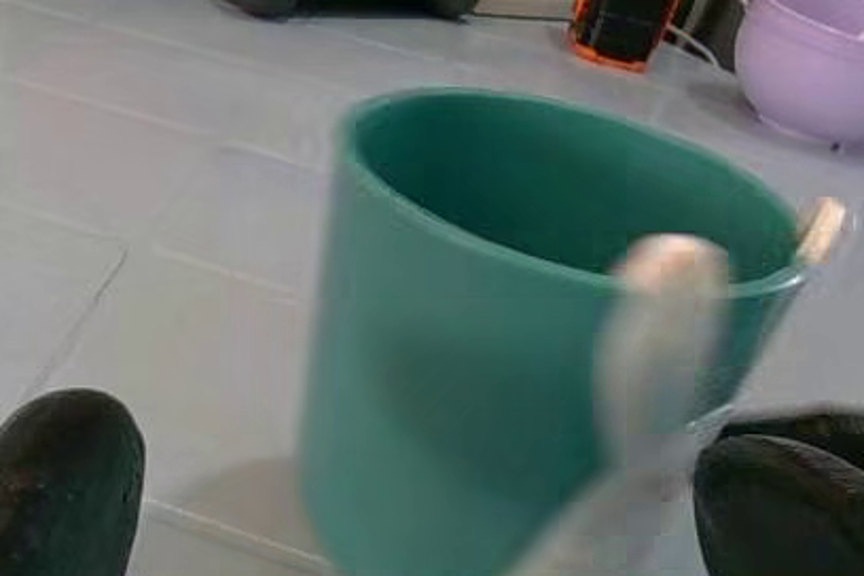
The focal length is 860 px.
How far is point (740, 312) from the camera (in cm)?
12.4
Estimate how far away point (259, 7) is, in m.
0.538
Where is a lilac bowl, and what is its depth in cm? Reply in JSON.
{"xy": [824, 81], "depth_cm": 54.5}
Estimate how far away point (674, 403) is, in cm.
13.0
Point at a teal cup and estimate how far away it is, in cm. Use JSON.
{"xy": [447, 422], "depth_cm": 13.9}
